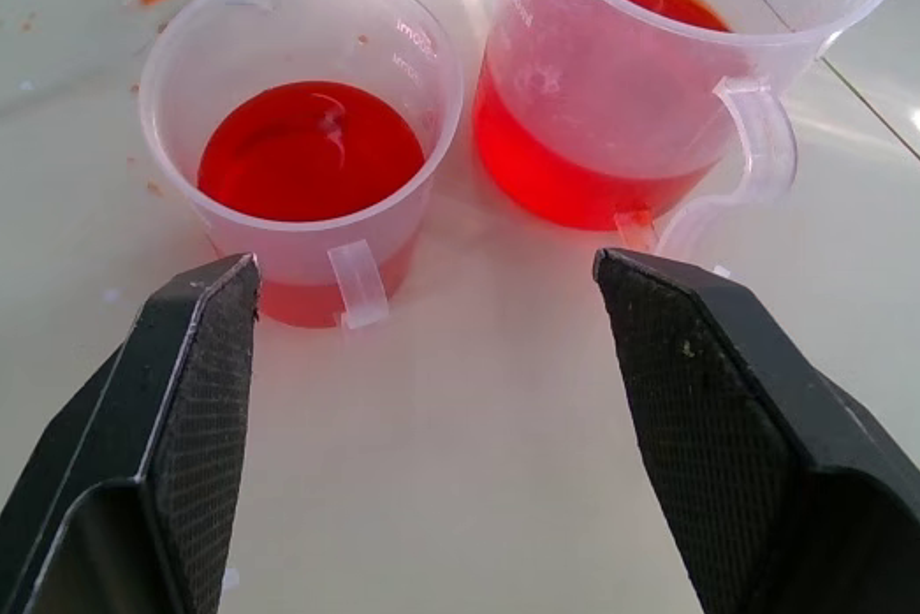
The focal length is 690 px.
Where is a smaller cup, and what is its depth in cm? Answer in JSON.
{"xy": [280, 23], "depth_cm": 19.4}
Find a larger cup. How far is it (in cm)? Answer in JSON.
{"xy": [609, 129], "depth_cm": 19.5}
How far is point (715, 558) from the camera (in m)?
0.069
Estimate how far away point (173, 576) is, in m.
0.062
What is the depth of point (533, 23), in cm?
18.9
